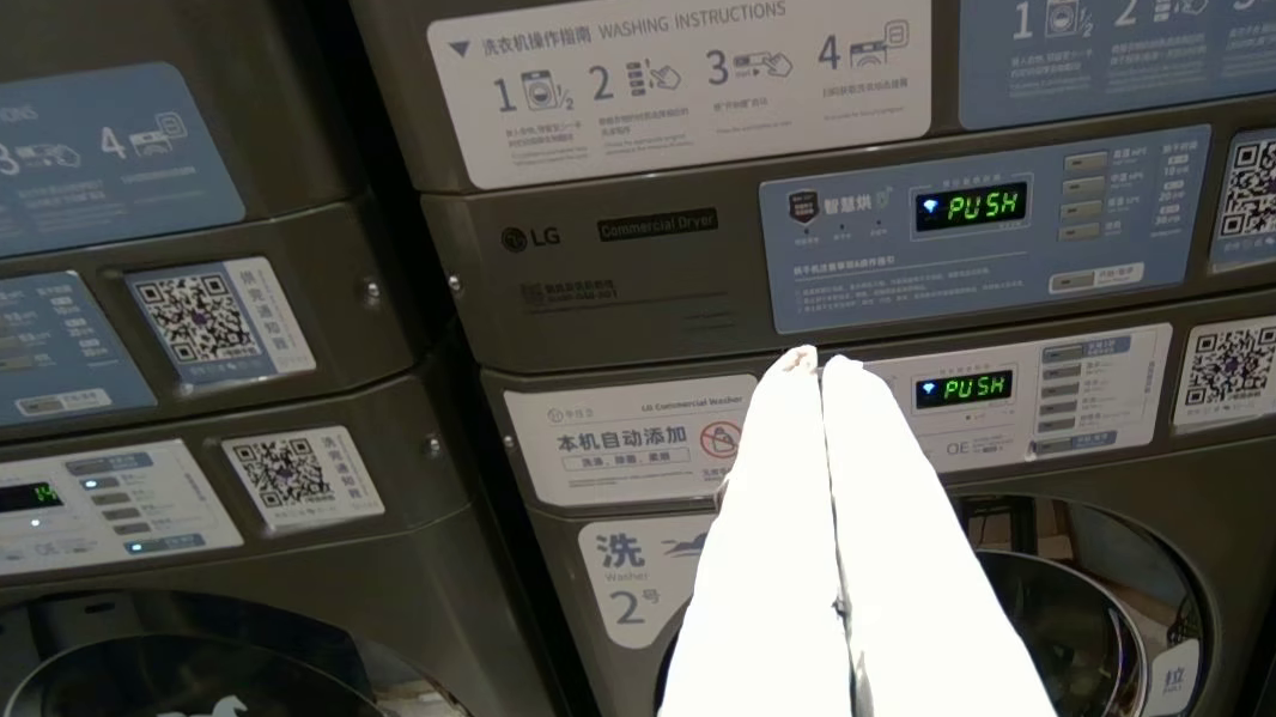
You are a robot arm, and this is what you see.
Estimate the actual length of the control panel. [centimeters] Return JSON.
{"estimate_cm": 27.7}
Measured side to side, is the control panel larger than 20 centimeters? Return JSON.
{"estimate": false}
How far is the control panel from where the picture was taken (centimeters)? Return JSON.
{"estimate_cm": 49.9}
